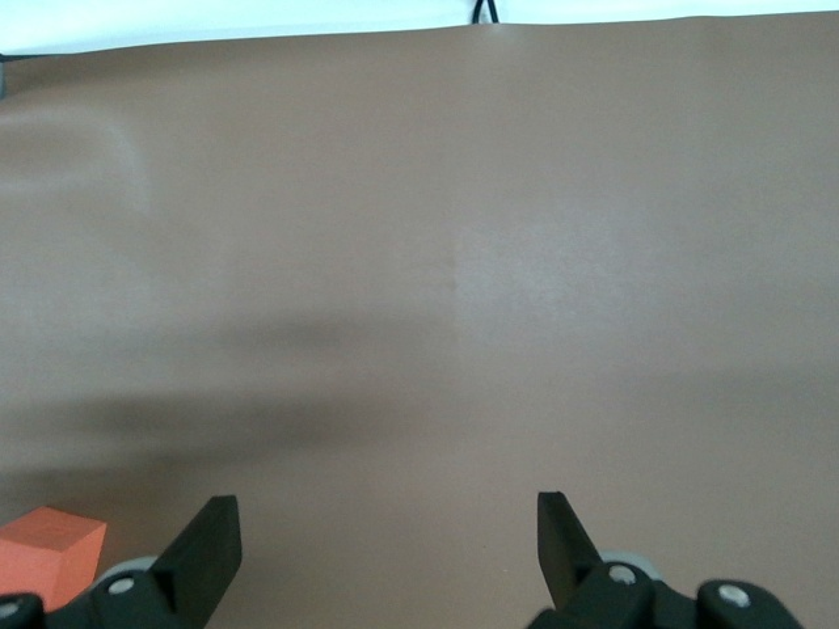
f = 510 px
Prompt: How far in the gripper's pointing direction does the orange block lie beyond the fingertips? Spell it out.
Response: twenty-three centimetres

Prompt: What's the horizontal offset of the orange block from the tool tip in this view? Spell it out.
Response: twenty-nine centimetres left

